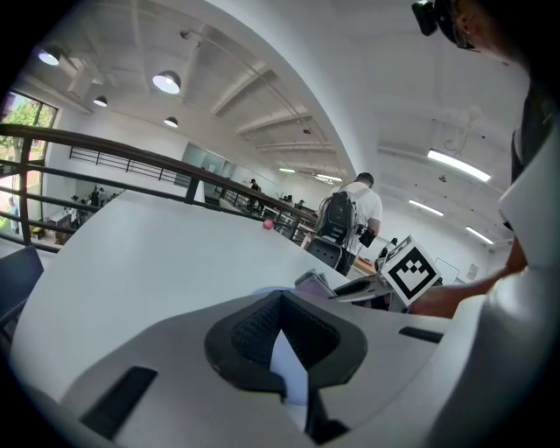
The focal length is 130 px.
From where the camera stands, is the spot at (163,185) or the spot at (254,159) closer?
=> The spot at (163,185)
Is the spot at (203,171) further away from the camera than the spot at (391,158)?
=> No
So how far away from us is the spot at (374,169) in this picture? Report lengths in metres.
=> 3.21 m
